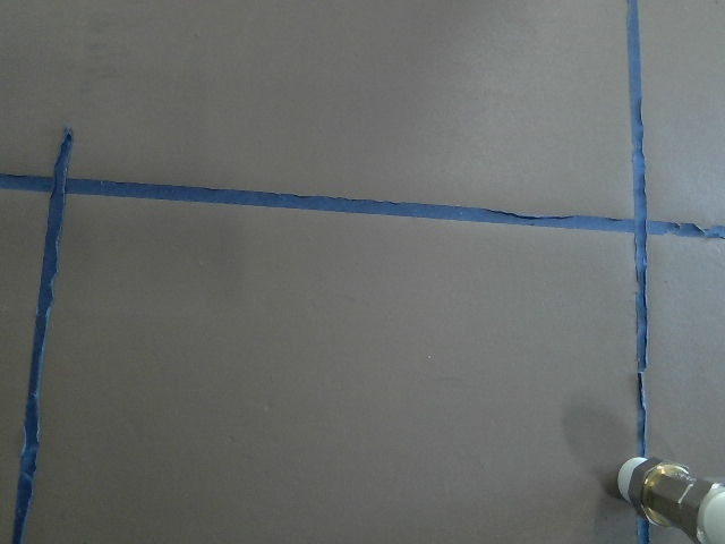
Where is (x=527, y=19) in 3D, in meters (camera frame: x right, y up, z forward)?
(0.122, 0.190, 0.391)

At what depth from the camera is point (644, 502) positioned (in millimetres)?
332

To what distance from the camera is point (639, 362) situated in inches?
14.72

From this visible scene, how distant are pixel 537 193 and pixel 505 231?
0.124 feet

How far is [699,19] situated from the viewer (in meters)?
0.41

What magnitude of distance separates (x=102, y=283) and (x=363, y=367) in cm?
17.5

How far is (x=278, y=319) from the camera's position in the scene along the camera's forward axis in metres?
0.35

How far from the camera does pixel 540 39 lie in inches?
15.40

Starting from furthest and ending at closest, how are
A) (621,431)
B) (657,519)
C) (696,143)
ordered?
(696,143)
(621,431)
(657,519)

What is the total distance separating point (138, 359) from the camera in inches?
13.09

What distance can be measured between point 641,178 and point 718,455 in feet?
0.68

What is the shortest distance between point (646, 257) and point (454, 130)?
16.7 cm

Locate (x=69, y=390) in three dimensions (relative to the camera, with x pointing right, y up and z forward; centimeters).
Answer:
(-18.2, -7.1, 32.6)

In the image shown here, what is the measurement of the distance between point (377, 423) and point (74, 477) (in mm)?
190

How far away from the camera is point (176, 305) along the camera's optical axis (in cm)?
33.9

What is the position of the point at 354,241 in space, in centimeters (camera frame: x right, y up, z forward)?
(-0.6, 2.2, 35.8)

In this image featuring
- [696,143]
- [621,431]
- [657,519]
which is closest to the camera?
[657,519]

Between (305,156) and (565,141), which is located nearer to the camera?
(305,156)

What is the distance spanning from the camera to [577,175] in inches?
15.09

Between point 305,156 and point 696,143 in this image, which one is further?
point 696,143

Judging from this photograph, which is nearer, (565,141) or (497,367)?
(497,367)

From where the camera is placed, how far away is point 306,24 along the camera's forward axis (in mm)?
370

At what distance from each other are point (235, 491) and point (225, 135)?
0.23m
